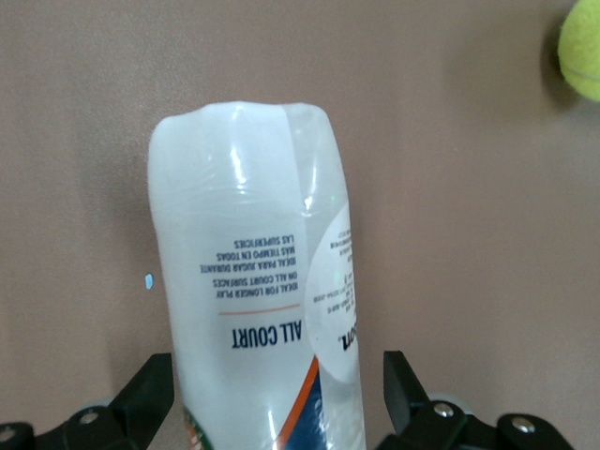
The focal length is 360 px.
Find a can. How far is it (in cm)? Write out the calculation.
Position in the image: (254, 272)
Edge pixels: (165, 285), (352, 272)
Size in pixels = √((352 − 165)² + (285 − 272)²) = 187 px
True size ≈ 6.4 cm
Depth = focal length × true size ÷ size in pixels = 360 × 6.4 ÷ 187 = 12.3 cm
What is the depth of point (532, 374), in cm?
22.9
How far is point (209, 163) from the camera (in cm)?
11.0
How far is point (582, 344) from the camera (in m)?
0.236
